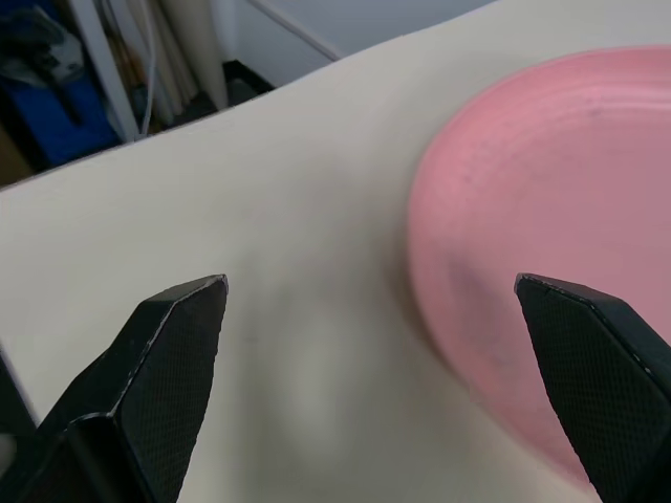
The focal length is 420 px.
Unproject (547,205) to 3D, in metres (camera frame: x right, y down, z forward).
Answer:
(0.095, -0.022, 0.184)

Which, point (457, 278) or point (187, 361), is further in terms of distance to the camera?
point (457, 278)

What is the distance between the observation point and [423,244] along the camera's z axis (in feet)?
0.545

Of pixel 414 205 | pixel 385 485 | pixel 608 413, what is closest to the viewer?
pixel 608 413

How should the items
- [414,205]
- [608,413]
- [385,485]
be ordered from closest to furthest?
[608,413] → [385,485] → [414,205]

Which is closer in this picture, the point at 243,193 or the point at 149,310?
the point at 149,310

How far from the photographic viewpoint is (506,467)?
0.120 metres

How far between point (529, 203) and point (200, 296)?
154mm

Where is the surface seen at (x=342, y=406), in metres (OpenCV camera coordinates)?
(0.002, 0.049, 0.133)

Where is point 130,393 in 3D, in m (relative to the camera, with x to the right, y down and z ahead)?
(-0.029, 0.020, 0.059)

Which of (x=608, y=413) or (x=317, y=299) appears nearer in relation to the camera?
(x=608, y=413)

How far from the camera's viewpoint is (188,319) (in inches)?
3.12

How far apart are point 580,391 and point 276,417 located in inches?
3.42

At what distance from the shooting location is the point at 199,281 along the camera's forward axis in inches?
3.73

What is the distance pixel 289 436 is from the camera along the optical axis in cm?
12.6

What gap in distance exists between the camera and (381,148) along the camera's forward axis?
0.196 metres

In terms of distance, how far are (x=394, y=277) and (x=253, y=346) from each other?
0.190 feet

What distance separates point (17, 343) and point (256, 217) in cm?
9.6

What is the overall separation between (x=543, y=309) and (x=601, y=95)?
0.580ft

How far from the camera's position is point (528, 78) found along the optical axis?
0.208 metres

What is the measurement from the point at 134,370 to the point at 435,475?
0.098m

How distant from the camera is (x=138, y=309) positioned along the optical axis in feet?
0.244

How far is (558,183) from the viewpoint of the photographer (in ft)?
0.628
